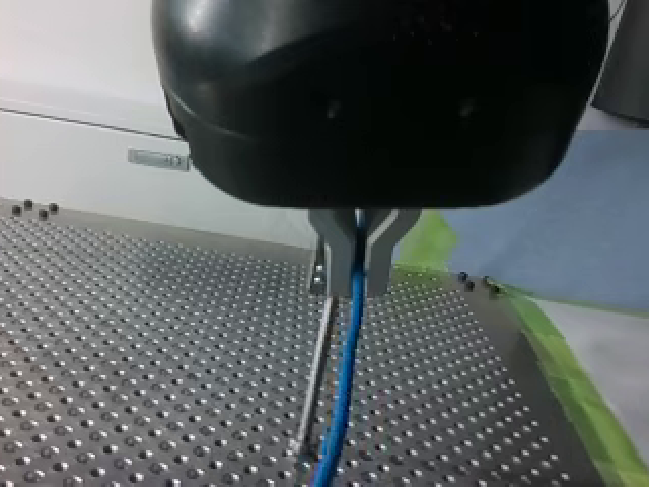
**Question:** What's the straight distance from pixel (426,305) over to pixel (643,427)?
a) 113 mm b) 483 mm c) 233 mm d) 1000 mm
**Answer:** c

**Question:** Please report the distance between the lens and pixel (631,199).
a) 1052 mm b) 1737 mm
**Answer:** a

**Question:** State how much farther from the camera pixel (165,116) is than pixel (554,323).
a) 1272 mm b) 2696 mm c) 5717 mm d) 600 mm
**Answer:** d

**Question:** depth check: pixel (643,427) vs pixel (581,165), which is farther
a) pixel (581,165) b) pixel (643,427)
**Answer:** a

